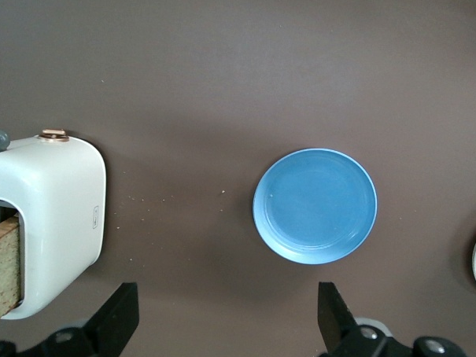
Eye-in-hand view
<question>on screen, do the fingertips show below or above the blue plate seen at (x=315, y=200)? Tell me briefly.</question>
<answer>The fingertips appear below the blue plate seen at (x=315, y=200) in the frame.</answer>
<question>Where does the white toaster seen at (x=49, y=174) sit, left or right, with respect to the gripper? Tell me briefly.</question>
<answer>Confirmed: left.</answer>
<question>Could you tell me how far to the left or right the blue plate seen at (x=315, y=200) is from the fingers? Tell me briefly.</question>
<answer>Best guess: 12.0 cm right.</answer>
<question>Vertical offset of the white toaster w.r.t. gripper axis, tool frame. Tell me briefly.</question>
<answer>4.3 cm up in the tool frame.</answer>
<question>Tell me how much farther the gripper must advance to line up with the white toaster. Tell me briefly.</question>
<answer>Looks like 21.3 cm.</answer>
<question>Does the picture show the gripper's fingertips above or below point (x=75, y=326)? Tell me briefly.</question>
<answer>The gripper's fingertips appear above point (x=75, y=326) in the picture.</answer>
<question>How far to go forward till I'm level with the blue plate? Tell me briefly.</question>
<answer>Something like 34.3 cm.</answer>
